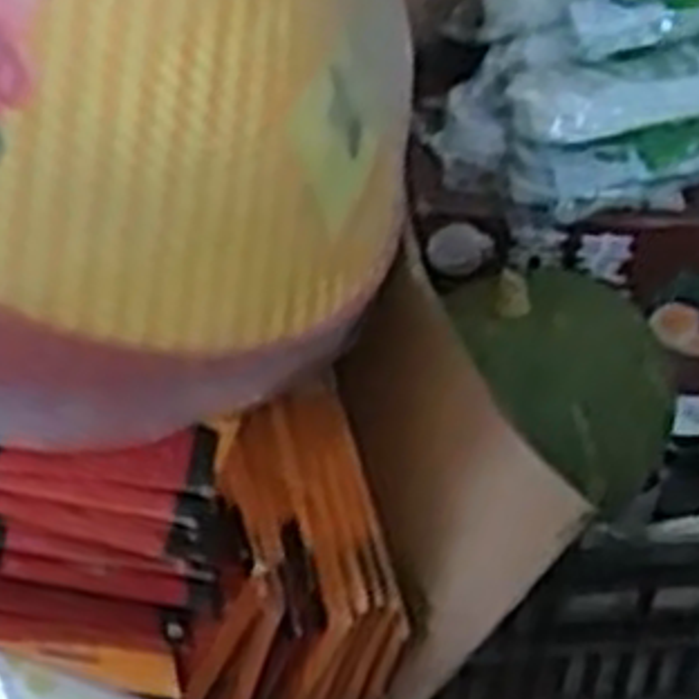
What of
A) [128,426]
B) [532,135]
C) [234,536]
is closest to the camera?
[128,426]

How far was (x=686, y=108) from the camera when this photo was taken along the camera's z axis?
0.971 meters

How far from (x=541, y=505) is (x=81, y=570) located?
8.34 inches

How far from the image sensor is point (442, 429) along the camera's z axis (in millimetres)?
815

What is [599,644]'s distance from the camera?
0.998 meters

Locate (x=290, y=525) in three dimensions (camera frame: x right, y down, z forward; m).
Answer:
(-0.030, 0.089, 0.831)

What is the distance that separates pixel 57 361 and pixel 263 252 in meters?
0.119

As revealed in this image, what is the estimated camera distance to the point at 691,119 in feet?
3.174

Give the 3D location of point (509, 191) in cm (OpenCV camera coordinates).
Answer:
(9.1, -9.0, 96.5)

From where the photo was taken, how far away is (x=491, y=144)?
3.237ft

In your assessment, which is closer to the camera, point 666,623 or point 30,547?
point 30,547

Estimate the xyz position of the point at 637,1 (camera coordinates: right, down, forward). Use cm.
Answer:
(16.4, -19.8, 97.5)

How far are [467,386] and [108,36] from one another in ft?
0.804

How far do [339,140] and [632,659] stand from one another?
0.408 meters

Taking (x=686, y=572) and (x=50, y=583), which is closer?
(x=50, y=583)

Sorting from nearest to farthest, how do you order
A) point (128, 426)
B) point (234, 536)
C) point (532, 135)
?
point (128, 426) < point (234, 536) < point (532, 135)

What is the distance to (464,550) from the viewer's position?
31.11 inches

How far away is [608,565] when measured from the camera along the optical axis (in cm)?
94.8

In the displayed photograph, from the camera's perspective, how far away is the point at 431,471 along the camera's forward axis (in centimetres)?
81.6

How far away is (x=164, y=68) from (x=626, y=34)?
1.152 feet

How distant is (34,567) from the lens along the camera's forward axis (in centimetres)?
72.6

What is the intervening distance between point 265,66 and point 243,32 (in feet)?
0.077

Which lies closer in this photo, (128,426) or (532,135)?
(128,426)
